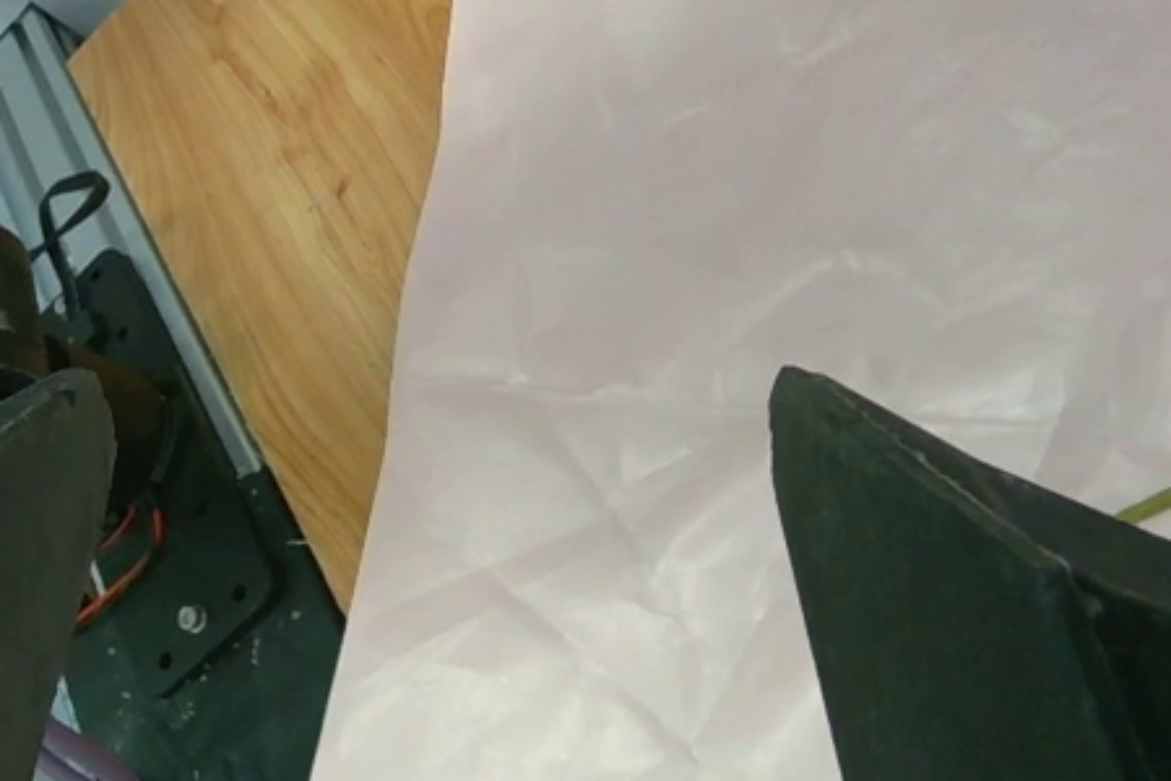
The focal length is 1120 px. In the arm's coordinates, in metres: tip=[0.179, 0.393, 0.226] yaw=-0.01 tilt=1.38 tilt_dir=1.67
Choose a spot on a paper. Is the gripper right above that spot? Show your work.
Paper: pixel (1000, 68)
Where the gripper would land: (808, 622)
Offset right in the picture ~ 0.082 m
Offset up in the picture ~ 0.154 m
Picture right, in the arm's axes = (cos(yaw), sin(yaw)) = (cos(-0.01), sin(-0.01)) = (1.000, -0.010)
Picture up, in the arm's axes = (-sin(yaw), cos(yaw)) = (0.010, 1.000)
Move = offset right * picture right + offset up * picture up = 0.082 * (1.000, -0.010) + 0.154 * (0.010, 1.000) = (0.084, 0.153) m
Target = tip + move = (0.179, 0.393) + (0.084, 0.153) = (0.263, 0.546) m
Length of the move = sqrt(0.084**2 + 0.153**2) = 0.175 m
Lined up (within 0.02 m)? 0.175 >= 0.02, so no
